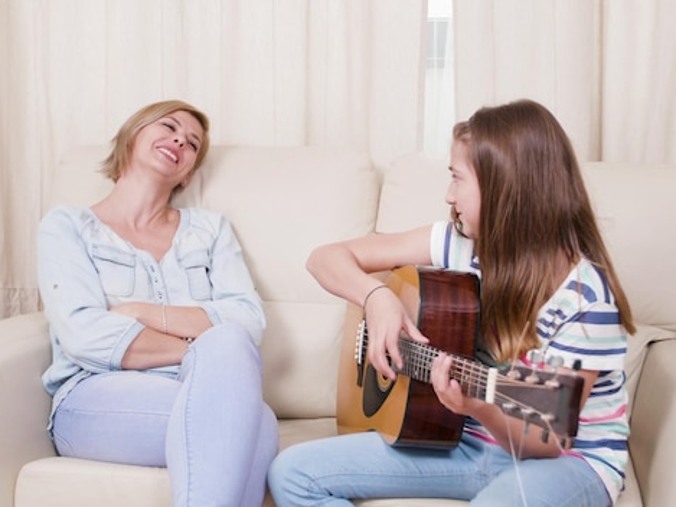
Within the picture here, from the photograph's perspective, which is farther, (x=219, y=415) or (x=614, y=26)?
(x=614, y=26)

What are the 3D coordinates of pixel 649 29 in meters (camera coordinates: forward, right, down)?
(2.09, 0.79, -0.57)

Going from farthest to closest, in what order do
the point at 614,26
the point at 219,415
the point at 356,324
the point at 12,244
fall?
1. the point at 12,244
2. the point at 614,26
3. the point at 356,324
4. the point at 219,415

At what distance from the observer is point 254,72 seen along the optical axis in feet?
7.59

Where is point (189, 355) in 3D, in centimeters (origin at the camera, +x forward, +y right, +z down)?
(157, -28, 19)

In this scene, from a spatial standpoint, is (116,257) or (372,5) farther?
(372,5)

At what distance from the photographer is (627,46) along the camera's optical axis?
6.94ft

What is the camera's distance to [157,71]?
7.82ft

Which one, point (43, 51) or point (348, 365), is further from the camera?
point (43, 51)

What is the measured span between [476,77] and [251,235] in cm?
73

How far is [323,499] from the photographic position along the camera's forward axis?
1364 millimetres

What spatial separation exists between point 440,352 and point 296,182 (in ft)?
2.69

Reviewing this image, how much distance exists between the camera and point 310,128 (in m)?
2.35

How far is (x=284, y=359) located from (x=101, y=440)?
0.50 m

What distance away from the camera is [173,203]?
2018mm

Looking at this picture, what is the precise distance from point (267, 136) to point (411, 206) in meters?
0.58

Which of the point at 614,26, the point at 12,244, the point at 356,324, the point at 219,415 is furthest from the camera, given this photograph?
the point at 12,244

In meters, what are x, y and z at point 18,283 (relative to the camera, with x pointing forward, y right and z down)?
(2.47, -0.93, 0.09)

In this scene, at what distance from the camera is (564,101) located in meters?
2.11

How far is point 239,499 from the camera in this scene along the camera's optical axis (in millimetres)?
1313

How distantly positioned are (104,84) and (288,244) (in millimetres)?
840

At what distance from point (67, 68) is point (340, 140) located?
81 cm

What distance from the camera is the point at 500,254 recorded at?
1333 millimetres
